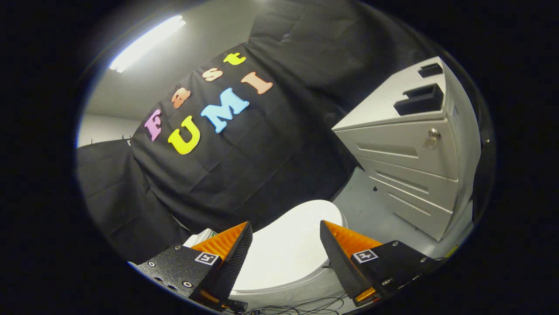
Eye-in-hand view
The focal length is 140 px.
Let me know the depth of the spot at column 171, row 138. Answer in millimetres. approximately 933 millimeters
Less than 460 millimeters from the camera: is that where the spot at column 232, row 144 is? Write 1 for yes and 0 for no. 0
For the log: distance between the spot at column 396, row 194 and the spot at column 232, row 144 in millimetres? approximately 1066 millimeters
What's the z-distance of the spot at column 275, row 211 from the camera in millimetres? approximately 1106 millimeters
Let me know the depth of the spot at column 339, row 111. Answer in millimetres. approximately 1024 millimeters
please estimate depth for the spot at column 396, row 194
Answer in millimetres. approximately 382 millimeters
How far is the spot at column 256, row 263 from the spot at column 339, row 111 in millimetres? approximately 1206 millimeters
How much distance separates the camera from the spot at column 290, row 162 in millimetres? approximately 1120 millimeters
